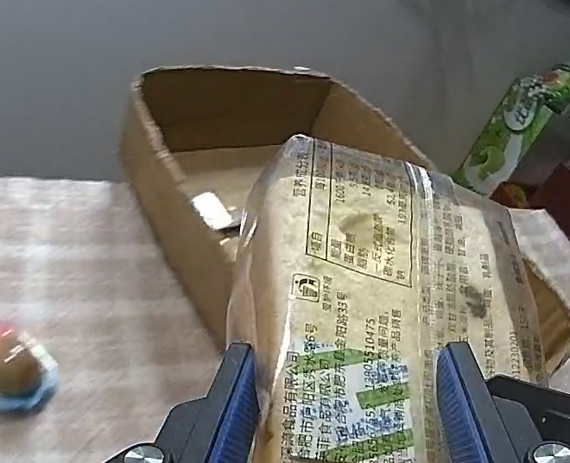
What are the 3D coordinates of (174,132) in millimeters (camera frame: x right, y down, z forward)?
(-72, -63, 334)

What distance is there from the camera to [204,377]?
0.24 metres

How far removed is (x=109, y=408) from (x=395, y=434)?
0.14 meters

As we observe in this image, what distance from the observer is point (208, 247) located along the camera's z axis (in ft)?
0.72

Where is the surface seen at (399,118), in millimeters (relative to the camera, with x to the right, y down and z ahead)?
(188, -188, 854)

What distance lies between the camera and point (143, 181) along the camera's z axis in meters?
0.28

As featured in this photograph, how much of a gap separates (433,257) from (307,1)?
597 millimetres

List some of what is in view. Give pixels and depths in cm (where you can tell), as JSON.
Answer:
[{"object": "green carton", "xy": [523, 130], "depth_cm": 84.7}, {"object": "brown ball", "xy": [5, 364], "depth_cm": 18.8}, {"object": "open cardboard box", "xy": [156, 130]}]

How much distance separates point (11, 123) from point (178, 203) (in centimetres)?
53.8

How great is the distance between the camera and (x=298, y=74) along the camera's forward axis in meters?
0.36

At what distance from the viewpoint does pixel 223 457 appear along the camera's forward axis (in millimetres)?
86

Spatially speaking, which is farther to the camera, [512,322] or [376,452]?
[512,322]

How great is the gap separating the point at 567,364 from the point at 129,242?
294mm

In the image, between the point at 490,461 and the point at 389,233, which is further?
the point at 389,233

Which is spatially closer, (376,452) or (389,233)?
(376,452)

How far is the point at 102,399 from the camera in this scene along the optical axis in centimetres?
21.1

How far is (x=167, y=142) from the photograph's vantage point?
13.17 inches

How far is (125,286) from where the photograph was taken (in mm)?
259
